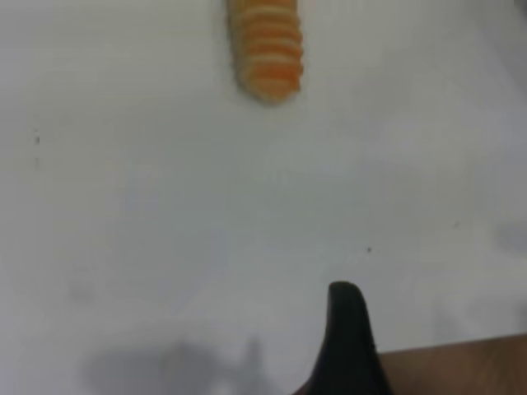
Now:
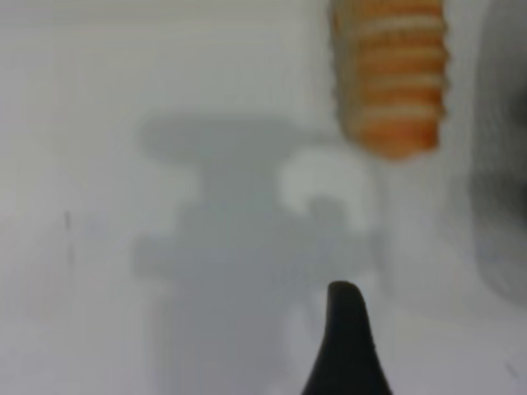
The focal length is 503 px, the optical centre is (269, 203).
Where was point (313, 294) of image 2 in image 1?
[221, 197]
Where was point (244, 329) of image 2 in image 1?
[170, 223]
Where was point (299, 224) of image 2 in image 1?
[210, 149]
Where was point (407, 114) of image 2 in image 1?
[276, 63]
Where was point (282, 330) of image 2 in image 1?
[198, 223]
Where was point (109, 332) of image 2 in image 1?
[62, 224]
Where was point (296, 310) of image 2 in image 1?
[209, 209]
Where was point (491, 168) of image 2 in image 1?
[340, 116]
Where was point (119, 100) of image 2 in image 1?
[82, 65]
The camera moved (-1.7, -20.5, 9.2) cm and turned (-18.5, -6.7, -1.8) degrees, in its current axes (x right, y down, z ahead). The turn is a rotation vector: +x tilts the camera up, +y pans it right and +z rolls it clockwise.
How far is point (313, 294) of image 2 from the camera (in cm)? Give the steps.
In image 1: (221, 197)
Lens distortion: small
Corrected for the turn = (221, 197) rotated by (18.5, 6.7, 1.8) degrees = (282, 28)
Disparity in y = 28 - 294 = -266 px
Pixels from centre = 28 - 203 = -175 px
Depth = (focal length · move down - pixels from centre · move ahead) / disparity = (503 · (-20.5) - (-175) · 9.2) / (-266) = (-10311.5 - (-1610)) / (-266) = -8701.5 / (-266) = 32.7 cm
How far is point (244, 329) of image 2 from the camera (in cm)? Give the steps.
In image 1: (170, 223)
Lens distortion: small
Corrected for the turn = (170, 223) rotated by (18.5, 6.7, 1.8) degrees = (230, 55)
Disparity in y = 55 - 329 = -274 px
Pixels from centre = 55 - 203 = -148 px
Depth = (focal length · move down - pixels from centre · move ahead) / disparity = (503 · (-20.5) - (-148) · 9.2) / (-274) = (-10311.5 - (-1361.6)) / (-274) = -8949.9 / (-274) = 32.7 cm
